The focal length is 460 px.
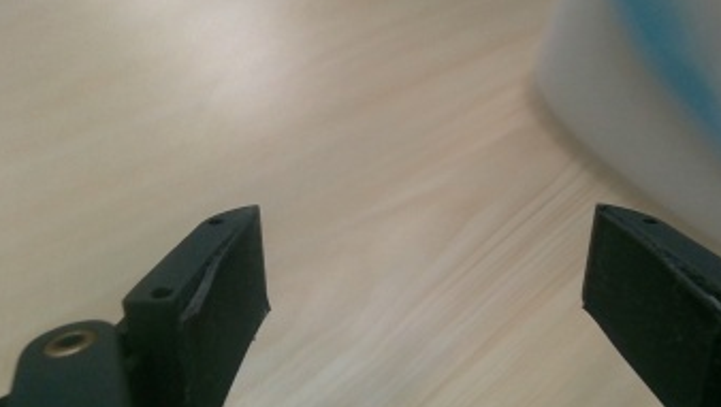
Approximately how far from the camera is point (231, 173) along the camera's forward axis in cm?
21.1

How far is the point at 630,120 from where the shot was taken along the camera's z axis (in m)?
0.214

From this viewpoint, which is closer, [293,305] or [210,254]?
[210,254]

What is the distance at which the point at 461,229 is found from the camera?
199 millimetres

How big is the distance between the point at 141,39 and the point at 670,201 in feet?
0.945

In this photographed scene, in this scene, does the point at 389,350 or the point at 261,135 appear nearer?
the point at 389,350

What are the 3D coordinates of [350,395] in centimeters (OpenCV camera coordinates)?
(-0.3, 6.6, 15.8)

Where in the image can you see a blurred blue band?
[705,99]

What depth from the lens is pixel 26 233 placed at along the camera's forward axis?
7.43 inches

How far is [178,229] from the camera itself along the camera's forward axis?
19.3cm

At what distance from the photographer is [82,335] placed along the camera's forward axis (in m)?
0.066

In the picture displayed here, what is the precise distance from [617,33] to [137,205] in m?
0.223

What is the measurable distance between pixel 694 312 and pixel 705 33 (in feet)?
0.525

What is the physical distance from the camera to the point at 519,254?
0.633ft

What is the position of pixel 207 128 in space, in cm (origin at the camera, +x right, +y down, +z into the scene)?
(-7.3, -3.6, 22.6)

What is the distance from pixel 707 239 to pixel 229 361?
221mm

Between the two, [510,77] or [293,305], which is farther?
[510,77]

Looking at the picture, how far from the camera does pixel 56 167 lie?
0.683ft
